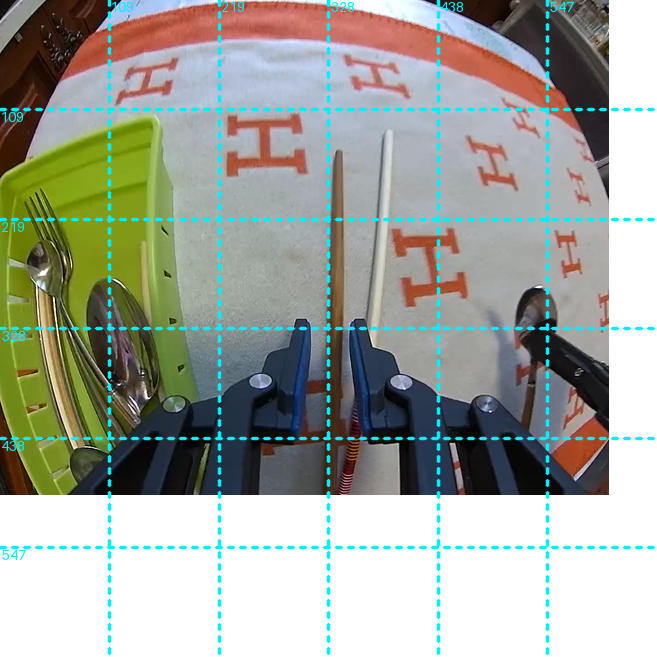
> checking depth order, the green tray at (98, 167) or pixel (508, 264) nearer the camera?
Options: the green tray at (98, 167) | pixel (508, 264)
the green tray at (98, 167)
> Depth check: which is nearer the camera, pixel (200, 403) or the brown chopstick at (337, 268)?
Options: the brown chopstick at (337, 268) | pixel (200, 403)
pixel (200, 403)
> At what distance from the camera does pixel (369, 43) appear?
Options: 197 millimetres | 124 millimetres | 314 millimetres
197 millimetres
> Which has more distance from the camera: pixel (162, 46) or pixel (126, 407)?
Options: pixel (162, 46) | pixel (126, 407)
pixel (162, 46)
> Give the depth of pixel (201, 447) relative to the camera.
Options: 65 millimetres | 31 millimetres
65 millimetres
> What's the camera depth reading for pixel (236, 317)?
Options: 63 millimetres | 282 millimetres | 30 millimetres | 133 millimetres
133 millimetres
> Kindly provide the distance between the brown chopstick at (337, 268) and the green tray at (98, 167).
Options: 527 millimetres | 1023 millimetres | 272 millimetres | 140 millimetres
140 millimetres
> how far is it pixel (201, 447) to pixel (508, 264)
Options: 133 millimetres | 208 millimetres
208 millimetres
